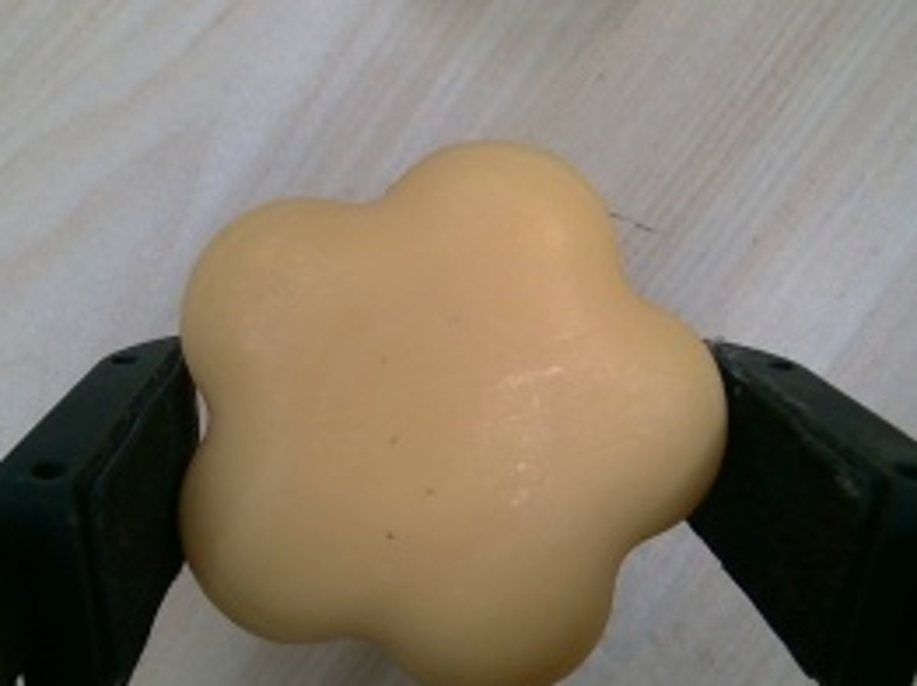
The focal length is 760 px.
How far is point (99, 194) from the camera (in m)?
0.15
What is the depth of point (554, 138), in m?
0.16
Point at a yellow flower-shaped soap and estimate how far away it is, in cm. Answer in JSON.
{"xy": [463, 404], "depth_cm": 8.1}
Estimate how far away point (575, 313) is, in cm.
8.3
